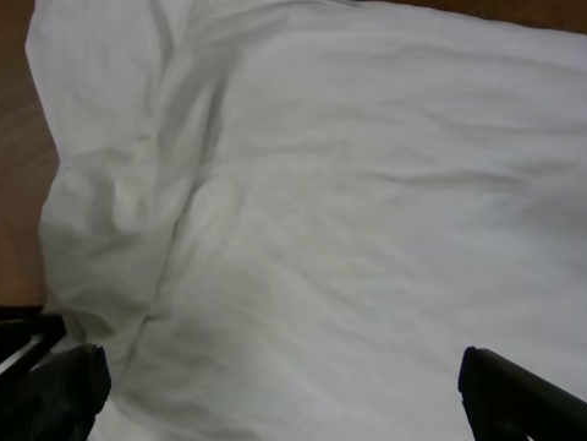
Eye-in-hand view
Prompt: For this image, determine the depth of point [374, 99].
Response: About 0.232 m

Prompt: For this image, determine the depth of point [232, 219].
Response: About 0.270 m

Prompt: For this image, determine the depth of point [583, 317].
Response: About 0.216 m

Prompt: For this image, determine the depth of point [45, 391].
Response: About 0.070 m

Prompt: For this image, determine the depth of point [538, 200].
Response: About 0.215 m

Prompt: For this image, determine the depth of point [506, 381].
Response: About 0.077 m

